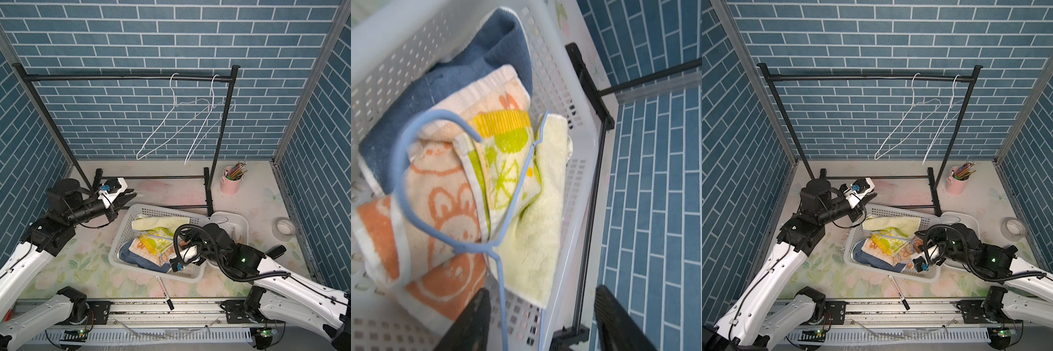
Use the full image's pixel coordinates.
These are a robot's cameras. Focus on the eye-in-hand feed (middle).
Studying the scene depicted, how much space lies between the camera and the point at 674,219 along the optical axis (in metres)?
0.557

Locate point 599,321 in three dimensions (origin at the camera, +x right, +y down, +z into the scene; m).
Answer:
(0.032, 0.060, 0.083)

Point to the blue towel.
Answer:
[467,70]

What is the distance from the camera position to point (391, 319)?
188 millimetres

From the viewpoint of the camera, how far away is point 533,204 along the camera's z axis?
9.47 inches

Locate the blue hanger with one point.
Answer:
[400, 170]

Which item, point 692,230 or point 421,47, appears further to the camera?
point 692,230

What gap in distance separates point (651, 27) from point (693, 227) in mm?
553

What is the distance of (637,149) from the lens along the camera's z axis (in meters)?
0.705

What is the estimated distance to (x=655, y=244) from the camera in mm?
565

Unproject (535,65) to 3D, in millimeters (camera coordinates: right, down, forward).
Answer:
(13, -132, 257)

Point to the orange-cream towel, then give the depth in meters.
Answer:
[437,206], 0.155 meters

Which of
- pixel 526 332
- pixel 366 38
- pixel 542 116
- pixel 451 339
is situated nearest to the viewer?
pixel 451 339

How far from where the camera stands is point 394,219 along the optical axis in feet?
0.468

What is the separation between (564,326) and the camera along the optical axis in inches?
17.04

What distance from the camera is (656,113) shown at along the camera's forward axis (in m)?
0.708

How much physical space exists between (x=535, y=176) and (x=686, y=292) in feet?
1.806

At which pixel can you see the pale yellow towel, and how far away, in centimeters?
(537,213), 23.7 centimeters

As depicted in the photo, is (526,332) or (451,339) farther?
(526,332)

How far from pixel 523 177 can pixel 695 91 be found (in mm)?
776

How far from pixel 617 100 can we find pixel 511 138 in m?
0.757
